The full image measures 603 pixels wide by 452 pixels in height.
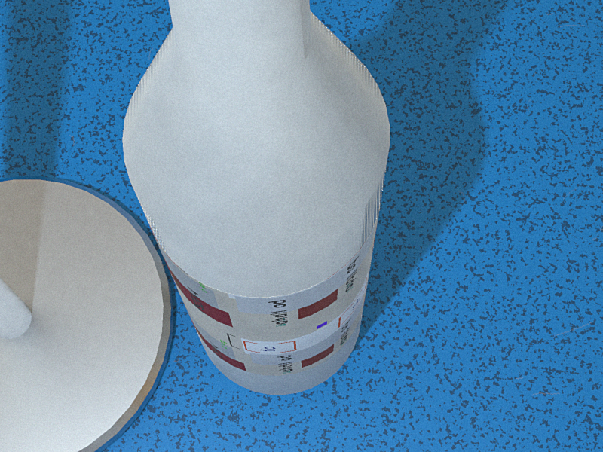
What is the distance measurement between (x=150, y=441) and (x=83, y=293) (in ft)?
0.240

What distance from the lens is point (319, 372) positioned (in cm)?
41.3

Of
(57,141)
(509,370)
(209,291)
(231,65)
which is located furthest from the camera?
(57,141)

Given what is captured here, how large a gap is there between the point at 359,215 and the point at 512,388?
19.9 cm

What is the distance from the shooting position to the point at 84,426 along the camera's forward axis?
1.366 feet

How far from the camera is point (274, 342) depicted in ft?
1.133

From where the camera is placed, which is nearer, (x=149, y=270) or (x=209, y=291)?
(x=209, y=291)

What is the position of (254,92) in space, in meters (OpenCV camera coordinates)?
(-0.011, -0.031, 0.221)

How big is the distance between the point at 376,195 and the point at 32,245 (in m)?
0.226

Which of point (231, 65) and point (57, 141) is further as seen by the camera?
point (57, 141)

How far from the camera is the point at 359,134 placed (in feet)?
0.832

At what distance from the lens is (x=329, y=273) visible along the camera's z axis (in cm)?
29.2

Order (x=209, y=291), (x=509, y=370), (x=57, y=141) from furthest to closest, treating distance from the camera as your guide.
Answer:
(x=57, y=141) → (x=509, y=370) → (x=209, y=291)

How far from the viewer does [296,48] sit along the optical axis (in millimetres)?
216

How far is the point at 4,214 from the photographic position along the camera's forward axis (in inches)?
17.83

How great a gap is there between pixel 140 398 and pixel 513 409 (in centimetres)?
16.5

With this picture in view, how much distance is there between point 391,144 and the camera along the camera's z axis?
47.9 cm

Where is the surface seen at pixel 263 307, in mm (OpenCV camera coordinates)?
(-12, 26, 305)

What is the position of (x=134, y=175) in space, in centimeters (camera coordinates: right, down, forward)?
(-4.6, -1.4, 26.6)

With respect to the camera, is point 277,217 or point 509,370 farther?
point 509,370

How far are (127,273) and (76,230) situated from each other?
0.033 meters

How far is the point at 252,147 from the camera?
9.16 inches

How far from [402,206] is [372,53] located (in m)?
0.086
